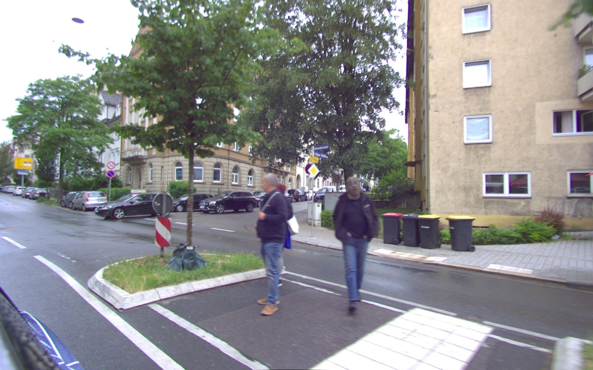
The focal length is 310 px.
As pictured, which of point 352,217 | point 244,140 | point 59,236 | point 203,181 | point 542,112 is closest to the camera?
point 352,217

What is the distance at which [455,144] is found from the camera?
606 inches

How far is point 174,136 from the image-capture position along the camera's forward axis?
5670 mm

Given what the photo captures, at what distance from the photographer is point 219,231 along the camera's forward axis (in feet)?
43.6

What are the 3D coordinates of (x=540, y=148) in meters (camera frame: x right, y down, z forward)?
(11.44, -1.58, 14.22)

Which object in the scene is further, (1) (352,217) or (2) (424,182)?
(2) (424,182)

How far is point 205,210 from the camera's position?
853 inches

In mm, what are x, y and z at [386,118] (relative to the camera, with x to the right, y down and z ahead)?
(4802, -3243, 15642)

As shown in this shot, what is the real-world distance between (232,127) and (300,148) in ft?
41.8

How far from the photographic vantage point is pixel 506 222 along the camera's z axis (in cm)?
1452

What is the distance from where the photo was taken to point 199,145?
546 cm

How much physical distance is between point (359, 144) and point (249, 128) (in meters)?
11.6

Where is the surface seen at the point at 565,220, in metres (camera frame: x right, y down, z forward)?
(10.66, 1.39, 12.03)

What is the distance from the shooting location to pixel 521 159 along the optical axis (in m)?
14.4

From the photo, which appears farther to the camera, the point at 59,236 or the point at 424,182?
the point at 424,182

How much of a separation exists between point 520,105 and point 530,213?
4.95 metres

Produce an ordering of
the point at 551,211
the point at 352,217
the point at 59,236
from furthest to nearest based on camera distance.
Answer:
the point at 551,211
the point at 59,236
the point at 352,217

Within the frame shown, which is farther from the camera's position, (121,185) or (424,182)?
(121,185)

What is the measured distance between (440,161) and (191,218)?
1388 centimetres

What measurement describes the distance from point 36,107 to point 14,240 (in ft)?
84.7

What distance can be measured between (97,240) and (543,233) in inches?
593

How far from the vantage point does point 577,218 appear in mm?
13638

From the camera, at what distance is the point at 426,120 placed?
60.7 ft
